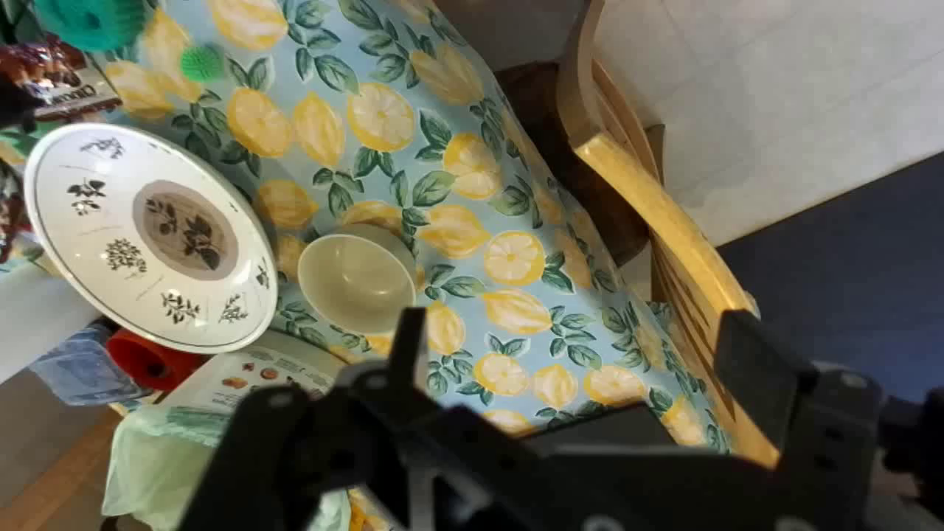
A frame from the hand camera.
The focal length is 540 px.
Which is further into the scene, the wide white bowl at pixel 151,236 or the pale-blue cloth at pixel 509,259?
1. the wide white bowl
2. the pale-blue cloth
1. the wide white bowl
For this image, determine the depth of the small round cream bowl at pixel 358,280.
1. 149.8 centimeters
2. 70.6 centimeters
2. 70.6 centimeters
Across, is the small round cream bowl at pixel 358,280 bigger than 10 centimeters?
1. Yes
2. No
1. Yes
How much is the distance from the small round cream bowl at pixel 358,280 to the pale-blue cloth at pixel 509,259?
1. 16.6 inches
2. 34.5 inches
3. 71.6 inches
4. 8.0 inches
4. 8.0 inches
